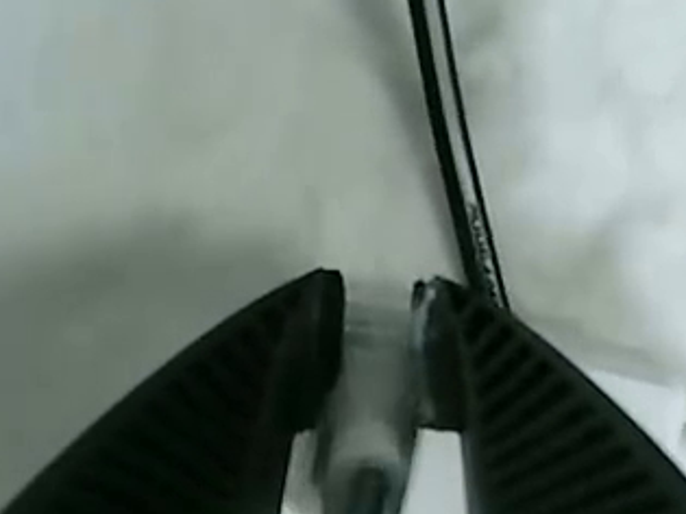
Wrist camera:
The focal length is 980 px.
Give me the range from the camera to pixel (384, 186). ~5.7 in
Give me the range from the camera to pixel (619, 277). ~5.7 in
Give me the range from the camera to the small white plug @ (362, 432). ~4.8 in
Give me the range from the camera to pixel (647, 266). ~5.7 in
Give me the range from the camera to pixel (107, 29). ~5.5 in
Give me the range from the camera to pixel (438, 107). ~5.5 in
